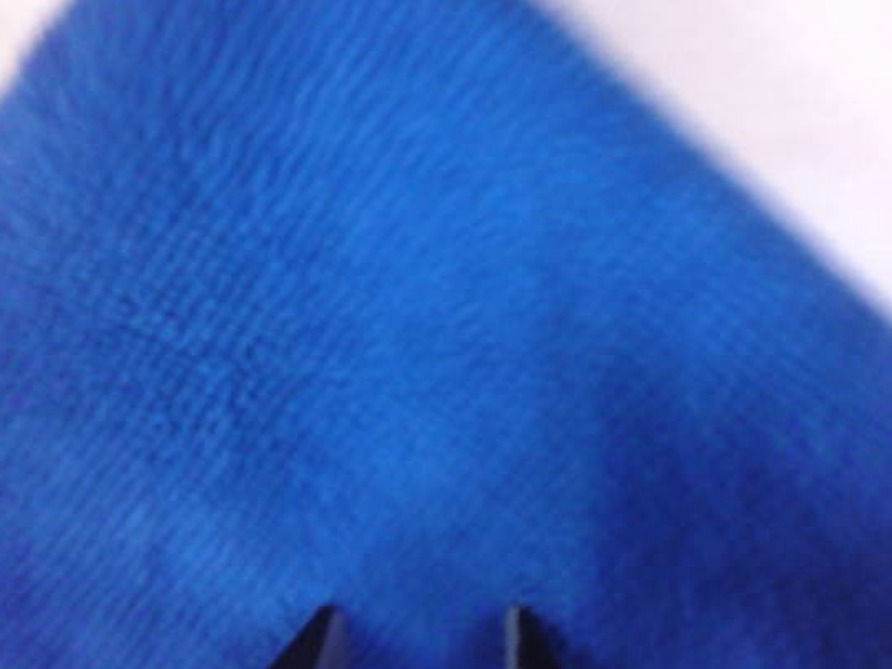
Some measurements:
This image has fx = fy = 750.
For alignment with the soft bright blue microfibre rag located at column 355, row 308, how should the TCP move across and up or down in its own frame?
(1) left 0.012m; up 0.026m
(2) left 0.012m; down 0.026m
(1)
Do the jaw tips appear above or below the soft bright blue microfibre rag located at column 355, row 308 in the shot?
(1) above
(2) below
(2)
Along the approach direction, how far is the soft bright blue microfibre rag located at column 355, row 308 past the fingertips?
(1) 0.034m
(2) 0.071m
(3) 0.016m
(1)
